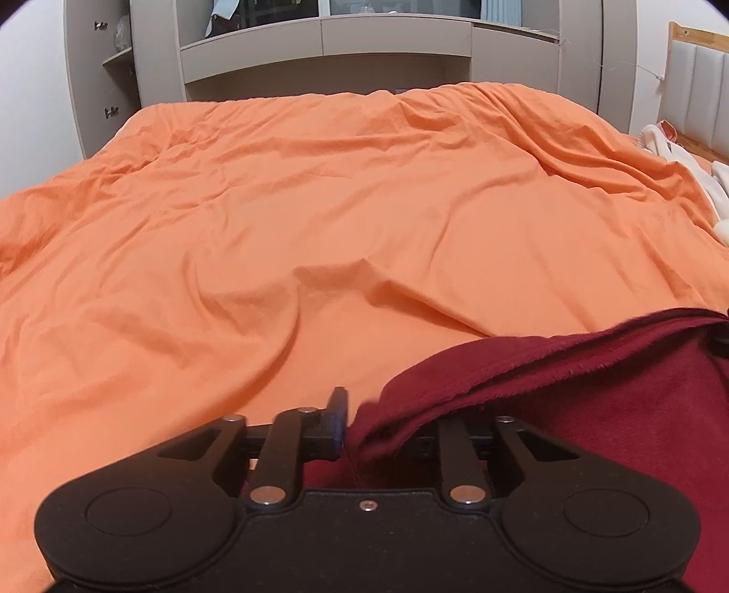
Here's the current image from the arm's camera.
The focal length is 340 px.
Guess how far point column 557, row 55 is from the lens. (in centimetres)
about 112.0 centimetres
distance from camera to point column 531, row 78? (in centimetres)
about 122.4 centimetres
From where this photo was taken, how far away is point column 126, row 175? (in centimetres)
about 60.3 centimetres
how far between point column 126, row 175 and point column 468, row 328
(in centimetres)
about 81.8 centimetres
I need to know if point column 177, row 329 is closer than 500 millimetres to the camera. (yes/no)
yes
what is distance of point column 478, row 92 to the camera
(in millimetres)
about 620 millimetres
